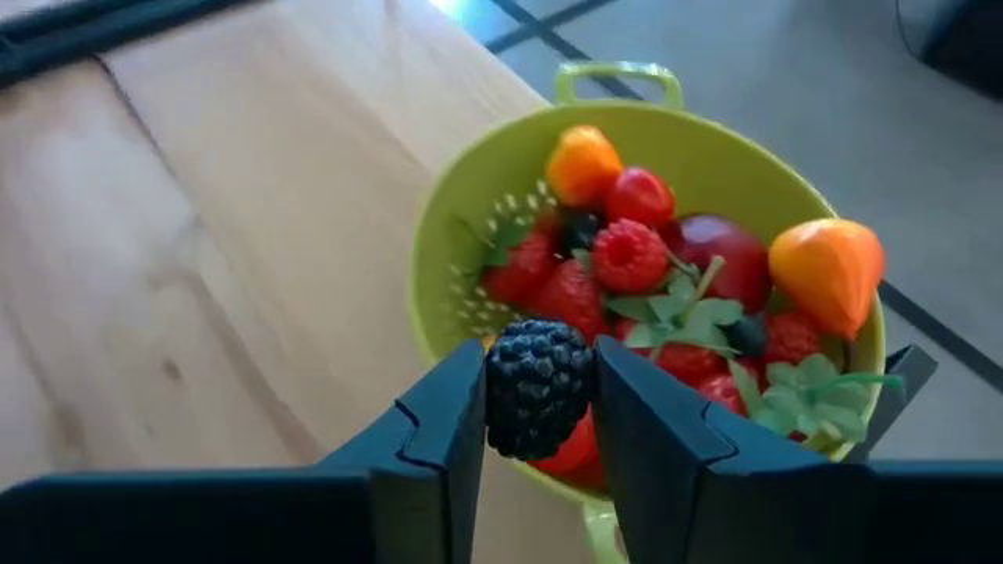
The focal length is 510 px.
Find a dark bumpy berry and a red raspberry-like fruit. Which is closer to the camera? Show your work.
Dark bumpy berry: at (541, 361), depth ≈ 9.7 cm
Red raspberry-like fruit: at (629, 249), depth ≈ 16.4 cm
Depths: 9.7 < 16.4
Closer: dark bumpy berry
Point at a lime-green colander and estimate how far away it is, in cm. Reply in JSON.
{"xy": [732, 180], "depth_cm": 20.4}
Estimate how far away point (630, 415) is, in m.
0.083
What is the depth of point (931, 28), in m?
2.038
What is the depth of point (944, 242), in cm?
155.4
